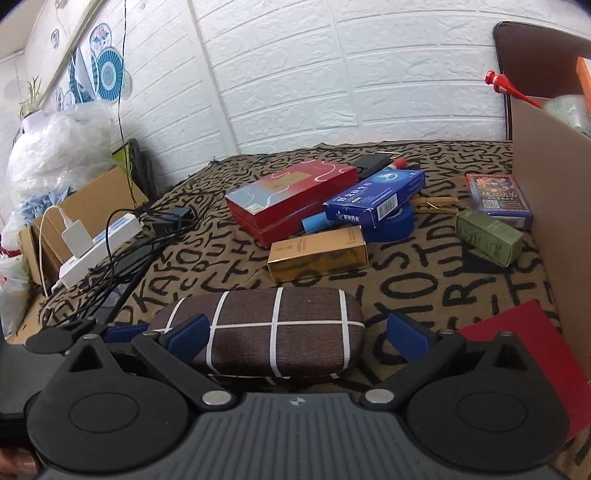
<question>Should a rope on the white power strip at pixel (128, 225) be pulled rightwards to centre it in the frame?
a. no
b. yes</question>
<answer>b</answer>
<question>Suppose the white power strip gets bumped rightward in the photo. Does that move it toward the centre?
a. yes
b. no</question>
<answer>a</answer>
